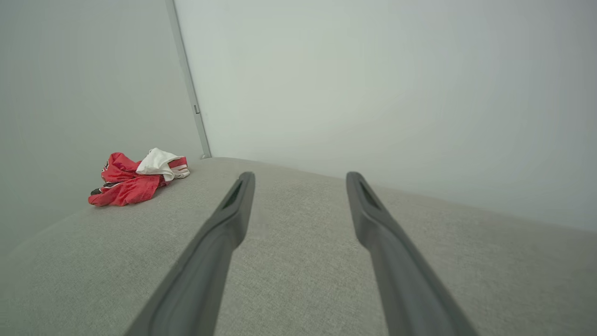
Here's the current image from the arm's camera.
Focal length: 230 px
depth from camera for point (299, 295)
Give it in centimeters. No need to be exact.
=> 24
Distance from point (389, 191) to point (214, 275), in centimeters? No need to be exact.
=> 43
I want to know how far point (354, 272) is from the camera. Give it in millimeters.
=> 262
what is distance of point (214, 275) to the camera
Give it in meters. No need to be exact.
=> 0.07
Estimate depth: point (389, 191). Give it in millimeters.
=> 440
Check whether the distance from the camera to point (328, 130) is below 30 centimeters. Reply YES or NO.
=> NO
